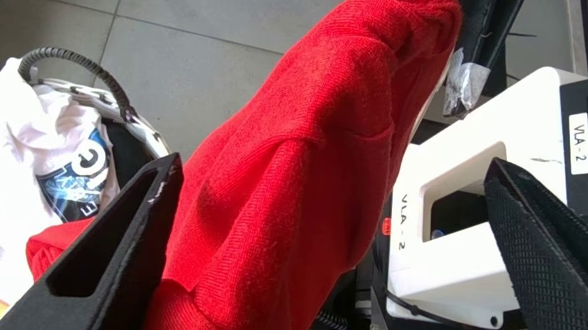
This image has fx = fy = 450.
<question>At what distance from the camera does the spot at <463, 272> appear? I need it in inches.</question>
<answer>~14.1in</answer>
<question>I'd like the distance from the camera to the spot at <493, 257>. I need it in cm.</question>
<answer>~32.3cm</answer>
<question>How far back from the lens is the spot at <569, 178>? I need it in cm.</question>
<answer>~27.2cm</answer>
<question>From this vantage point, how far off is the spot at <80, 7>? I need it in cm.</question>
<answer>~100.9cm</answer>
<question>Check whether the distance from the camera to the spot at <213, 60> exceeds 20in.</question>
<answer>Yes</answer>
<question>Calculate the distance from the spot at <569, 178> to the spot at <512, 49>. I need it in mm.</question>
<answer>~1142mm</answer>
